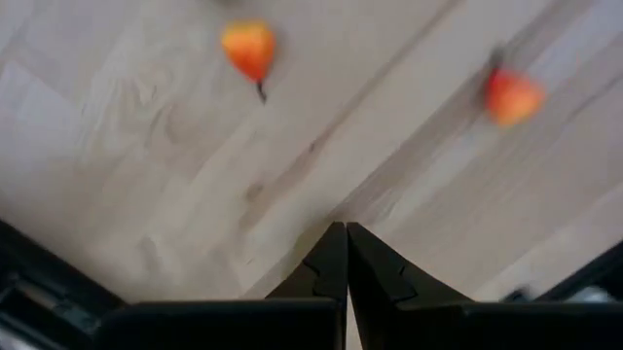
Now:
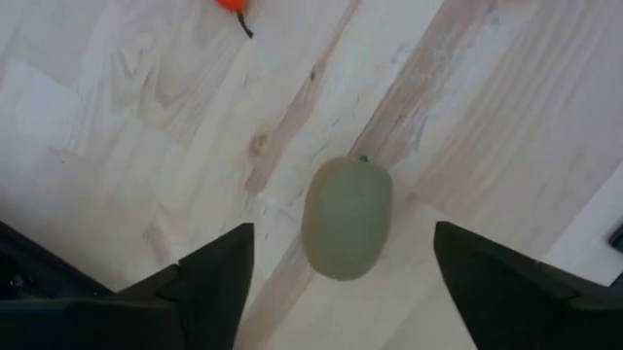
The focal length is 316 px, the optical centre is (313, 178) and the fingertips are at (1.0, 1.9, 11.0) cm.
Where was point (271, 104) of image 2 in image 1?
[272, 162]
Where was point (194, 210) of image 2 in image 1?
[188, 233]
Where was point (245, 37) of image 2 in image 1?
[259, 101]
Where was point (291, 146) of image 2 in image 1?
[283, 199]
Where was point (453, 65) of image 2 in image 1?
[427, 163]
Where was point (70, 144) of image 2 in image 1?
[71, 157]
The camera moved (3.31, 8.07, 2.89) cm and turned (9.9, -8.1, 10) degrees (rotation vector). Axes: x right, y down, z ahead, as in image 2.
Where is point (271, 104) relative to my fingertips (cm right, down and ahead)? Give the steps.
Match in image 1: (272, 162)
Lens distortion: small
With the camera's turn undone = (272, 162) rotated by (-9.9, 8.1, -10) degrees = (319, 220)
Parallax in y = 220 - 104 = 116 px
Pixels from centre = 220 - 178 = 42 px
Depth = (focal length * move down - pixels from centre * move ahead) / parallax = (316 * 8.07 - 42 * 2.89) / 116 = (2550.12 - 121.38) / 116 = 2428.74 / 116 = 20.9 cm
Right of the camera = (x - centre x) * depth / focal length = (271 - 313) * 20.9 / 316 = -2.8 cm
Down from the camera = (y - centre y) * depth / focal length = (104 - 178) * 20.9 / 316 = -4.9 cm
From the fingertips = (right, down, depth) - fingertips = (-2.8, -4.9, 20.9) - (1.0, 1.9, 11.0) = (-3.8, -6.8, 9.9) cm
Would closing now pinch that exact spot? no
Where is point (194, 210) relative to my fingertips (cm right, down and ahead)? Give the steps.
Match in image 1: (188, 233)
Lens distortion: small
With the camera's turn undone = (188, 233) rotated by (-9.9, 8.1, -10) degrees = (248, 305)
Parallax in y = 305 - 210 = 95 px
Pixels from centre = 305 - 178 = 127 px
Depth = (focal length * move down - pixels from centre * move ahead) / parallax = (316 * 8.07 - 127 * 2.89) / 95 = (2550.12 - 367.03) / 95 = 2183.09 / 95 = 23.0 cm
Right of the camera = (x - centre x) * depth / focal length = (194 - 313) * 23.0 / 316 = -8.7 cm
Down from the camera = (y - centre y) * depth / focal length = (210 - 178) * 23.0 / 316 = 2.3 cm
From the fingertips = (right, down, depth) - fingertips = (-8.7, 2.3, 23.0) - (1.0, 1.9, 11.0) = (-9.7, 0.4, 12.0) cm
Would closing now pinch that exact spot? no
